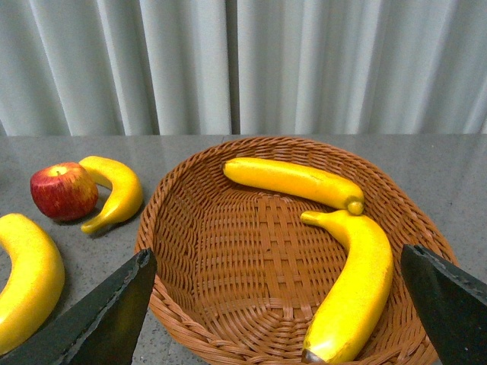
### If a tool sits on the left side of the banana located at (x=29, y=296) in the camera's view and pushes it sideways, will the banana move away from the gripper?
no

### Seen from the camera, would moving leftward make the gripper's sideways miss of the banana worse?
no

